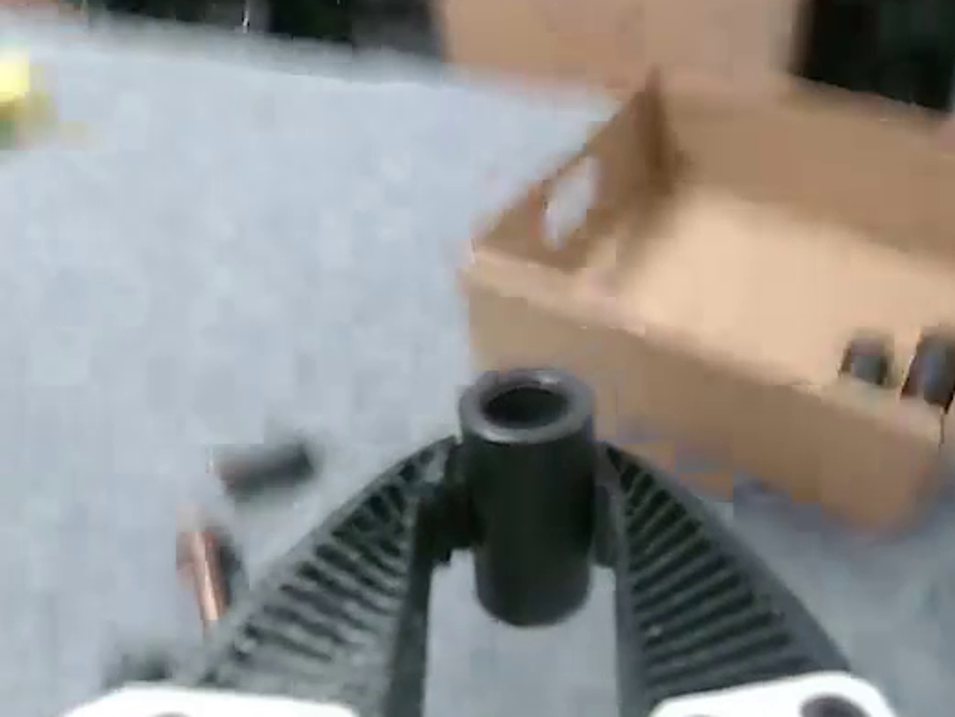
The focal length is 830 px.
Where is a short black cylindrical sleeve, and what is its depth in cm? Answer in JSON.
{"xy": [528, 501], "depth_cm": 11.9}
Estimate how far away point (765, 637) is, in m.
0.09
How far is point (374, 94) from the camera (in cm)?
51.7
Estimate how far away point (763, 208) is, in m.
0.42
